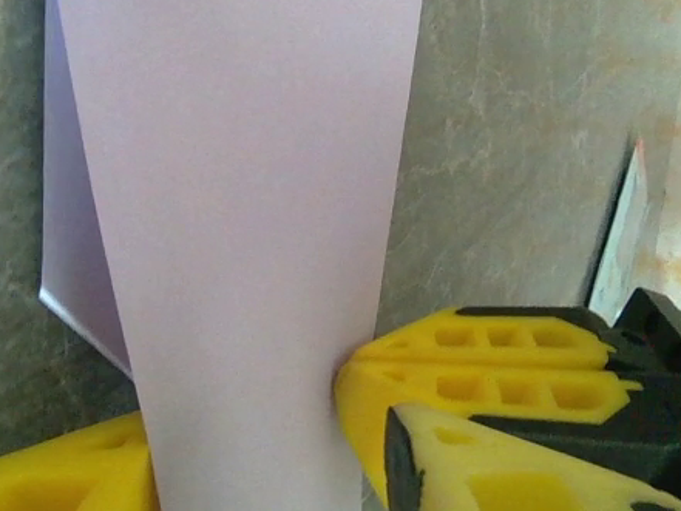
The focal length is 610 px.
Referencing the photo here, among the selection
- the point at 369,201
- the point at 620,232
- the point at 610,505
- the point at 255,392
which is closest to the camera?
the point at 610,505

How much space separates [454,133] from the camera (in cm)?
19.1

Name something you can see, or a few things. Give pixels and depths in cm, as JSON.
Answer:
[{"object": "sheet", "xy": [254, 150], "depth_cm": 11.5}]

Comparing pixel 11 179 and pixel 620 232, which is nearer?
pixel 11 179

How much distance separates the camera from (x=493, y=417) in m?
0.131

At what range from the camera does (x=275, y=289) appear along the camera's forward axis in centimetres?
12.9

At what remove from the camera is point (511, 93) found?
0.227 meters

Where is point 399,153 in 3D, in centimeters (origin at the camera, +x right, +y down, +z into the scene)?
(1.5, -2.7, 16.3)

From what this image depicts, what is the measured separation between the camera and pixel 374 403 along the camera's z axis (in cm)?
14.3

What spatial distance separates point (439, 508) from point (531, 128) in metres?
0.211

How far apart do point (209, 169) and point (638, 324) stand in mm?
132

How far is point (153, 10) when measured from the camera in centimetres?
9.0

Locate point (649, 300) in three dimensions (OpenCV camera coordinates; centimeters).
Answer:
(8.5, 1.2, 17.9)

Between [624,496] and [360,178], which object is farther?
[360,178]

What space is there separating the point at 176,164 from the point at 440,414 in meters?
0.057

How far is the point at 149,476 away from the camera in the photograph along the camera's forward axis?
76mm

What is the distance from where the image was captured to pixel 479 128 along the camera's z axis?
0.207 m

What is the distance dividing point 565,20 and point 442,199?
0.132m
